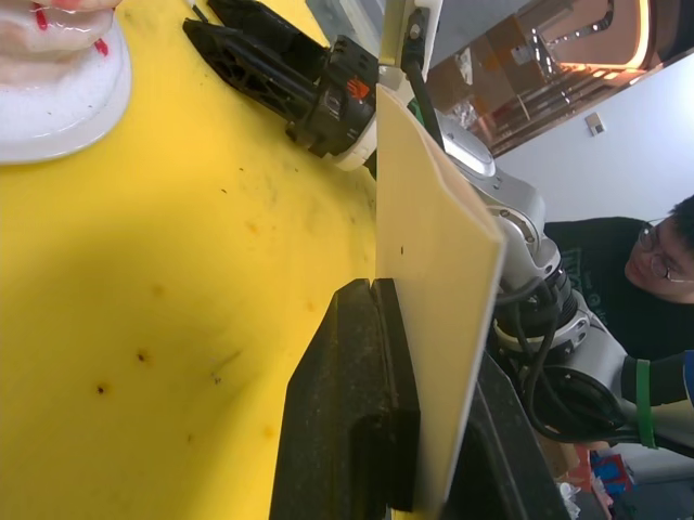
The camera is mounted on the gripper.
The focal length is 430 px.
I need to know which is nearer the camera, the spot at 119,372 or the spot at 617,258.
The spot at 119,372.
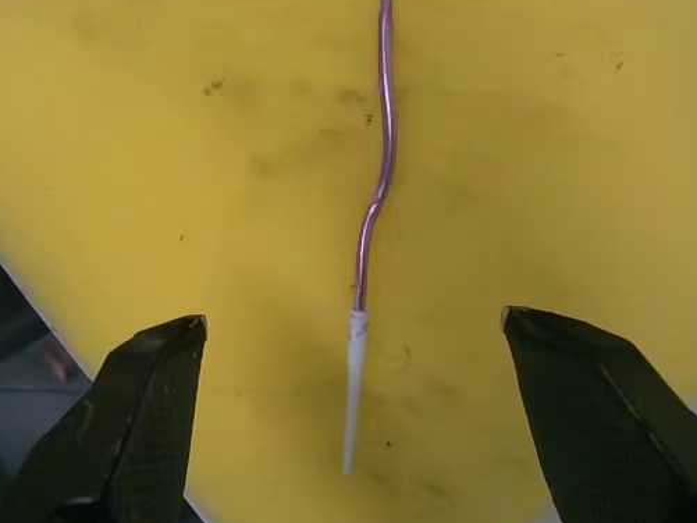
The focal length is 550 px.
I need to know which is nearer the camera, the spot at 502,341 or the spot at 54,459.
The spot at 54,459.
